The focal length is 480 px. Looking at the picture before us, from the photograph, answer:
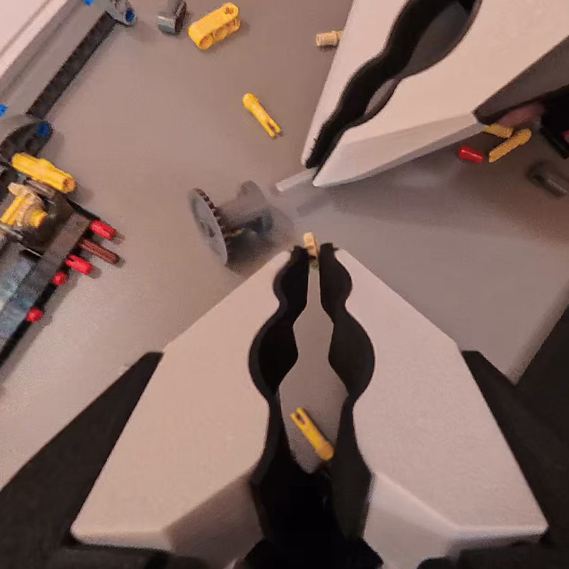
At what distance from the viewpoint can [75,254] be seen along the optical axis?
193 mm

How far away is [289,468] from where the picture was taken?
165 mm

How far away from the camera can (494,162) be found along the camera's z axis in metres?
0.200

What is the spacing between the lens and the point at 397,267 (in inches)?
7.43

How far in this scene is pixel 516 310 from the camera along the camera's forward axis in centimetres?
18.1

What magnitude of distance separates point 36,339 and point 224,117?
116 mm

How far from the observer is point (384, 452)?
73mm

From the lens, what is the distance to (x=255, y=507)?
0.221ft

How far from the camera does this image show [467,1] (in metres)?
0.163

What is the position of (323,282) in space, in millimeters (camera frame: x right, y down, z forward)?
(12, 0, 127)

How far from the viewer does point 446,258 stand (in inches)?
7.42

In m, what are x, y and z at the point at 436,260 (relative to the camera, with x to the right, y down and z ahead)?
(0.062, -0.009, 0.188)

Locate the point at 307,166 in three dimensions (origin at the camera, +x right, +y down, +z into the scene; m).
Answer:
(0.011, -0.044, 0.186)
